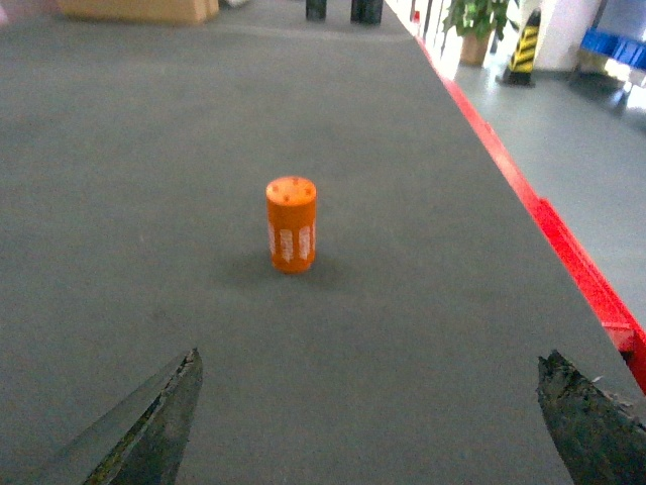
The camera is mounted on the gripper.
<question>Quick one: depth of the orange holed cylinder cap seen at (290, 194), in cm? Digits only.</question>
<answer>35.1</answer>
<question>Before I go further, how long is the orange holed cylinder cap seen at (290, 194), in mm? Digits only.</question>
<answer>89</answer>
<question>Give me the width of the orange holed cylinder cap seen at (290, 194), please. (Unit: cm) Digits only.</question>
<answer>4.2</answer>
